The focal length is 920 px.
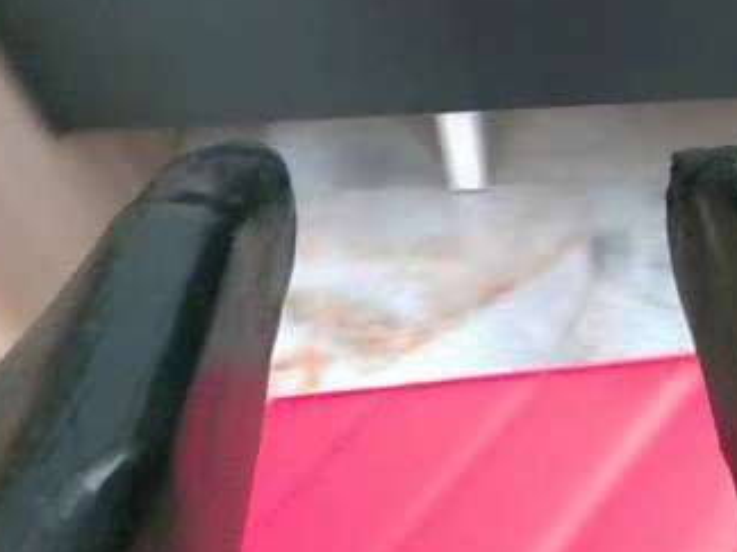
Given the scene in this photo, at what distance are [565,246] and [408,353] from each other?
0.20 metres

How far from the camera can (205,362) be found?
0.217 feet

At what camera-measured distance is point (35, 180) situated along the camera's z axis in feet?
2.69

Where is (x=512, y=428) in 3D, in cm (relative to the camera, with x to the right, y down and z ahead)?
(5.7, 5.9, 36.8)

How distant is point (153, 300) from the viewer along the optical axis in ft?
0.22

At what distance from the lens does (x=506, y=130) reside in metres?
1.03

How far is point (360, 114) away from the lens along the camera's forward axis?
0.78 meters

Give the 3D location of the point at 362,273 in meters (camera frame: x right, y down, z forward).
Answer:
(-0.005, -0.005, 0.956)

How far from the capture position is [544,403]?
37.2cm

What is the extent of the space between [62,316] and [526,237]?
897 mm

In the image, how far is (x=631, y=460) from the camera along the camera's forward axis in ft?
1.15

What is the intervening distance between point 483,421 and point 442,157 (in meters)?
0.68

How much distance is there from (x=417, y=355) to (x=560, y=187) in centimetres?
24.7

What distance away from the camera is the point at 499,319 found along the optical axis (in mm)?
897

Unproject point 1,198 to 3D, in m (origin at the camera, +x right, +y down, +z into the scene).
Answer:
(-0.299, -0.065, 0.776)

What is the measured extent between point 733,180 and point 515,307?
2.710 feet

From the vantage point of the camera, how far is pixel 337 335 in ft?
3.02
